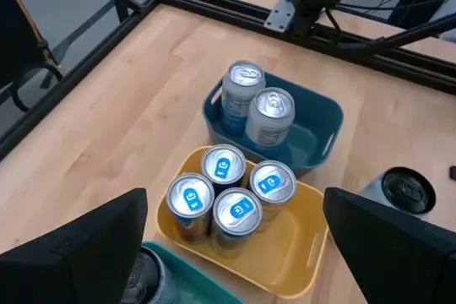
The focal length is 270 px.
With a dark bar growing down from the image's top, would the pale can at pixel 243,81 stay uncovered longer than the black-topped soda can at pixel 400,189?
no
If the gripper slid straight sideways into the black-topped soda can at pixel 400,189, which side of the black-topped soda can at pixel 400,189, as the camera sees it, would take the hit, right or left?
left
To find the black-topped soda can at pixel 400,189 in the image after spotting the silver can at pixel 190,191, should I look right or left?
right
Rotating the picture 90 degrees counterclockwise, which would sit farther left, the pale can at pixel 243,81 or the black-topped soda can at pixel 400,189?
the pale can
